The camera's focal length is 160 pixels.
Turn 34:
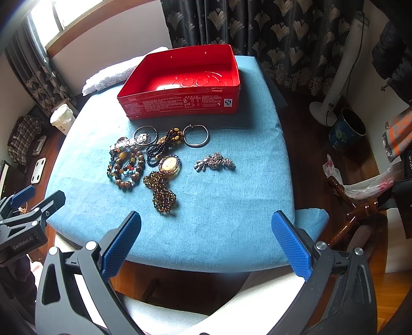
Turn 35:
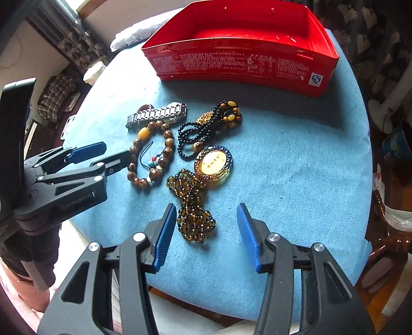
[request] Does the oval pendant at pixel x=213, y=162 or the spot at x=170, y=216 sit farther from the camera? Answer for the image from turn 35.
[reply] oval pendant at pixel x=213, y=162
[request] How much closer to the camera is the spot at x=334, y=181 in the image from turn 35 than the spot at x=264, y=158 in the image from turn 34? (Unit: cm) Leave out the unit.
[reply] 12
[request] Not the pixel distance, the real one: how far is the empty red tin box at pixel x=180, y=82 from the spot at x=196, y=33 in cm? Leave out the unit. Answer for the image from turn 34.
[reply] 64
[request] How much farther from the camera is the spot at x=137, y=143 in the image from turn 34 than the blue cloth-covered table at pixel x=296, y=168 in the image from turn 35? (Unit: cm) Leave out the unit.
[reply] 13
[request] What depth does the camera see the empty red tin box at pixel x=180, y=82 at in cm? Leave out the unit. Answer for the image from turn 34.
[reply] 36
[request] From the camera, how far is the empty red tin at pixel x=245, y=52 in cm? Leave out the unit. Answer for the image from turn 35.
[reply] 13
